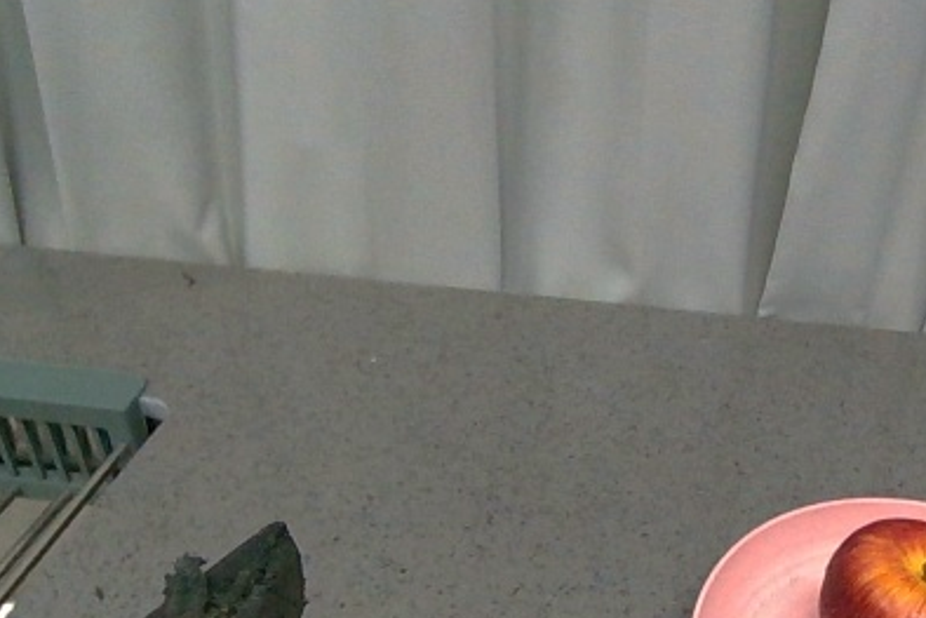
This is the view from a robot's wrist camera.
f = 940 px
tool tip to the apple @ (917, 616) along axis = 19.8 centimetres.
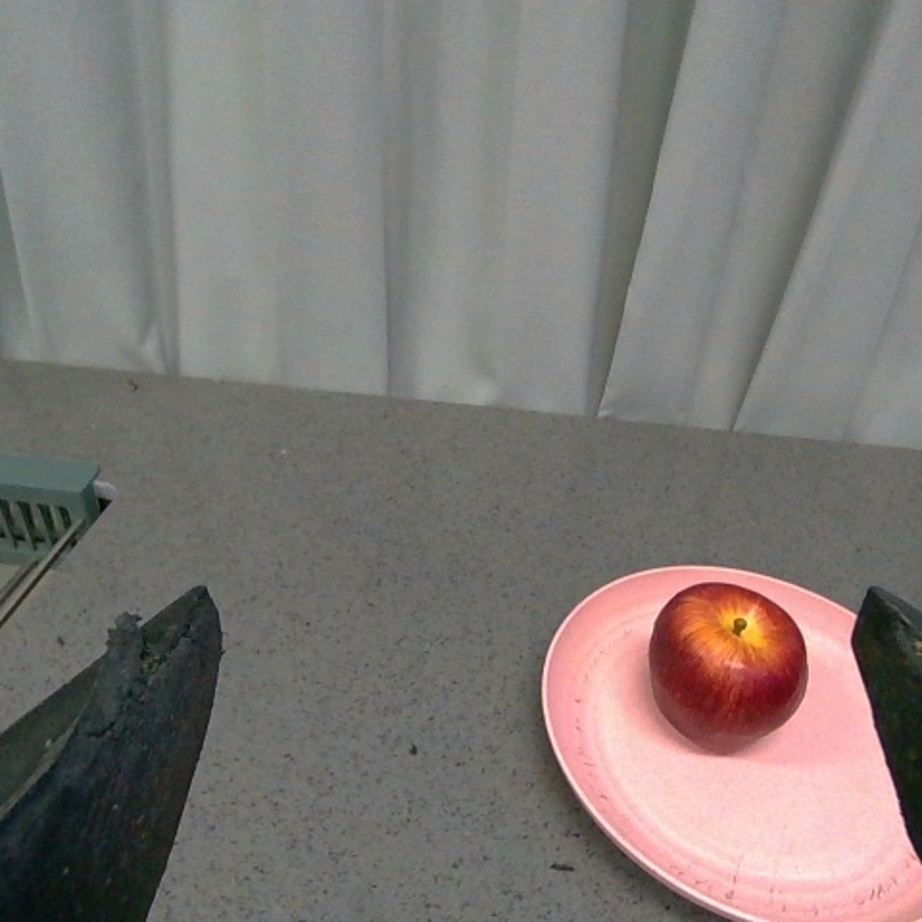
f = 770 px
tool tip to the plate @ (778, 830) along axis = 15.7 centimetres.
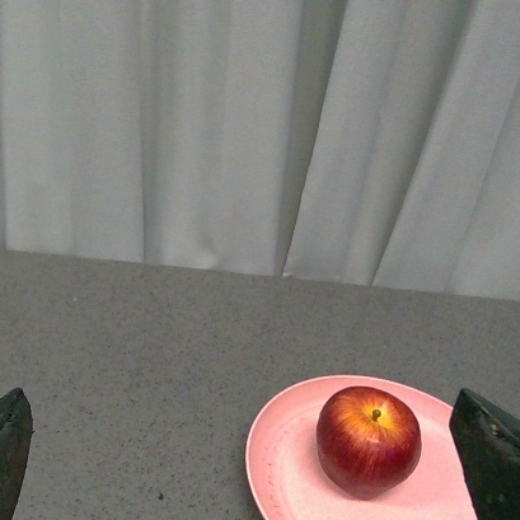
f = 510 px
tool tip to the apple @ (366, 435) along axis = 20.0 centimetres.
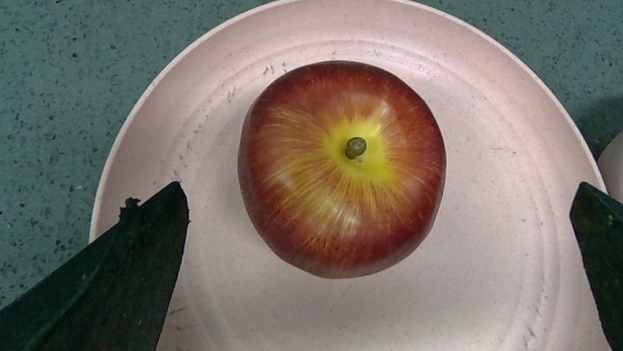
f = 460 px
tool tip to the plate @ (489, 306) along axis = 5.9 centimetres.
